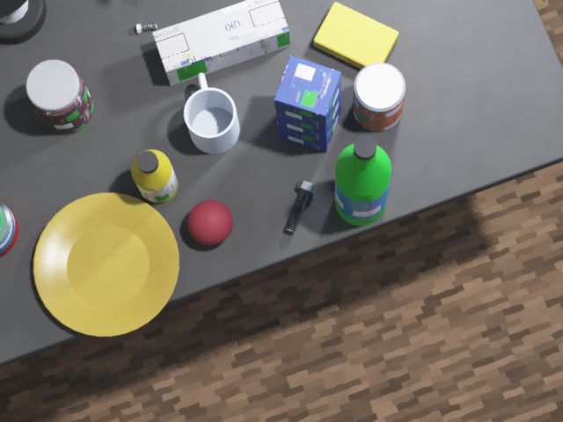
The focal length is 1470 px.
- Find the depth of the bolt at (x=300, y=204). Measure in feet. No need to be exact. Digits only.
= 7
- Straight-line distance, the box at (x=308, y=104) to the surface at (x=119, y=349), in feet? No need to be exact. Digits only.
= 3
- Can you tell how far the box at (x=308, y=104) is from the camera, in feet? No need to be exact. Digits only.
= 7
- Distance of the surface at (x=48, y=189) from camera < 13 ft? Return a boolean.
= True
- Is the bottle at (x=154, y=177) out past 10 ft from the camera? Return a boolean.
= False
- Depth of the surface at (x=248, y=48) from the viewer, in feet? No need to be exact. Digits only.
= 7
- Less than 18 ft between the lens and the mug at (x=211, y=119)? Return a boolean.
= True
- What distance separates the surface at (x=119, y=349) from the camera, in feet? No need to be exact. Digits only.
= 9
